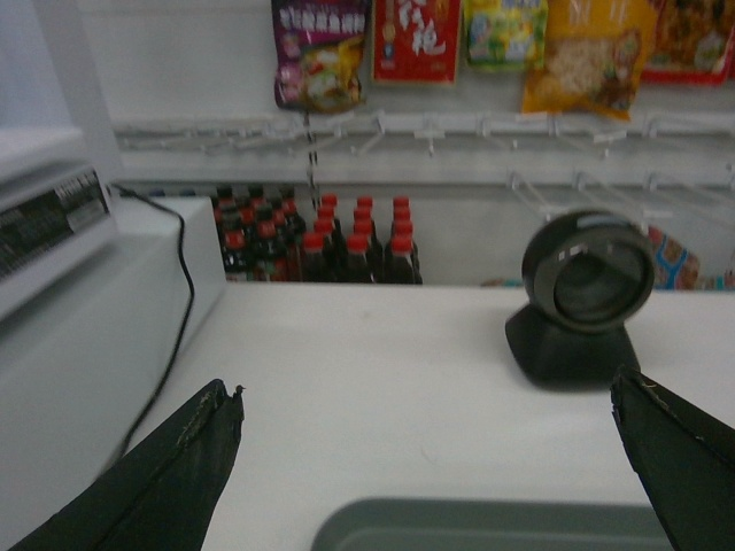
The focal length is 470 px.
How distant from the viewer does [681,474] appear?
80 mm

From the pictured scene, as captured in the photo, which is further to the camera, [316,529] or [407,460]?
[407,460]

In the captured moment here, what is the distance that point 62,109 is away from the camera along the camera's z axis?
1.167 ft

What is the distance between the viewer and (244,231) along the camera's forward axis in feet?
2.86

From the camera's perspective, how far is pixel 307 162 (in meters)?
1.00

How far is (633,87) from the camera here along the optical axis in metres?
0.82

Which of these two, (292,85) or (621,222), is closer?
(621,222)

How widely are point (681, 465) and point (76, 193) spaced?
34.1 cm

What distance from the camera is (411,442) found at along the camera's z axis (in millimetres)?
333

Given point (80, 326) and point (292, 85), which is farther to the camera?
point (292, 85)

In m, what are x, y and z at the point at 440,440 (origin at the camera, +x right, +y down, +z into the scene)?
(0.049, 0.114, 0.334)

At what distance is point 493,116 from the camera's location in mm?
898

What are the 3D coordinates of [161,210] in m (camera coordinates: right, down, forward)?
(-0.198, -0.068, 0.435)

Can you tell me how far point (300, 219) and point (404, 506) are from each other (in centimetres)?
79.6

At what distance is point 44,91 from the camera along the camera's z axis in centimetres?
35.3

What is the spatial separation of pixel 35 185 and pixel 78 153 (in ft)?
0.18

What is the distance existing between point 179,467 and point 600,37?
0.94 m

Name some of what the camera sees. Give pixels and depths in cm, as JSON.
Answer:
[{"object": "grey till machine", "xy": [69, 288], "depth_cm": 30.8}]
